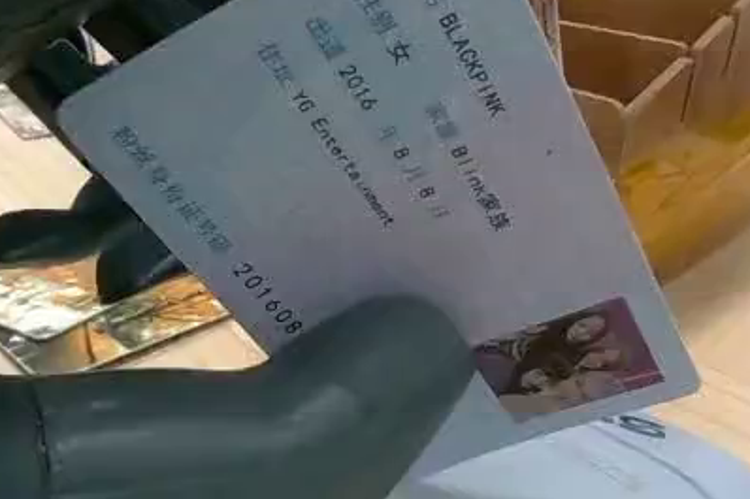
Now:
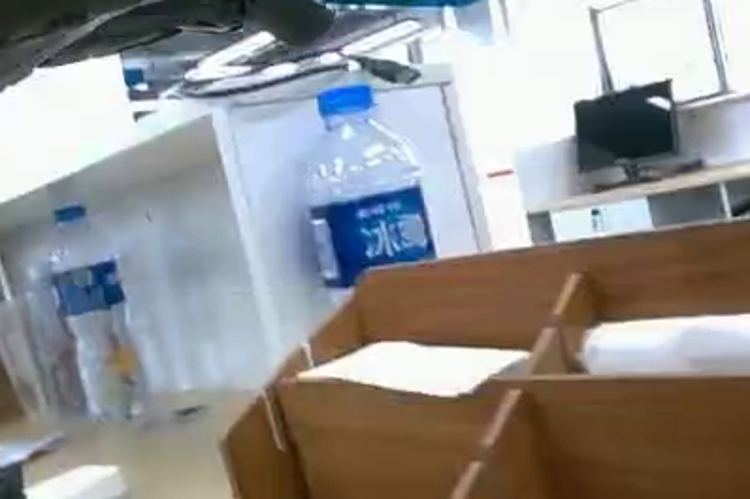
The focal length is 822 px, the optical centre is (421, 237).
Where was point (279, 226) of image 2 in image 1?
out of view
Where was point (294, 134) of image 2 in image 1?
out of view
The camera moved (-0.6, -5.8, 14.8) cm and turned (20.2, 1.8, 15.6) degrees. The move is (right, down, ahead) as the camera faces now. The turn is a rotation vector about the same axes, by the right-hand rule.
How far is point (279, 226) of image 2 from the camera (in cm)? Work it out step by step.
Match in image 1: out of view, so can't triangulate
Estimated depth: about 47.1 cm
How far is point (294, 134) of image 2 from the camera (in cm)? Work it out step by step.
Match in image 1: out of view, so can't triangulate
Estimated depth: about 47.8 cm
